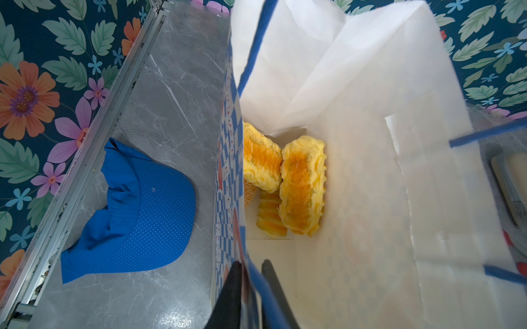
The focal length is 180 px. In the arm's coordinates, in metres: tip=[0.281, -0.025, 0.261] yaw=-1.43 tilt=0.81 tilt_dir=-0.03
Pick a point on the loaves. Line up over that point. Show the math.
Loaves: pixel (302, 185)
Spot straight below the gripper: (252, 272)
Offset right in the image: about 0.094 m
Offset up in the image: about 0.076 m
Image right, in the arm's axes = (cos(yaw), sin(yaw)) = (cos(-1.43), sin(-1.43)) = (0.140, -0.990)
Image up, in the arm's axes = (-sin(yaw), cos(yaw)) = (0.990, 0.140)
Move = offset right * image right + offset up * image up = 0.094 * (0.140, -0.990) + 0.076 * (0.990, 0.140) = (0.088, -0.082) m
Goal = tip + move = (0.281, -0.025) + (0.088, -0.082) = (0.369, -0.107) m
Length of the move = sqrt(0.088^2 + (-0.082)^2) = 0.120 m
Lined up already (within 0.02 m)? 0.120 >= 0.02, so no
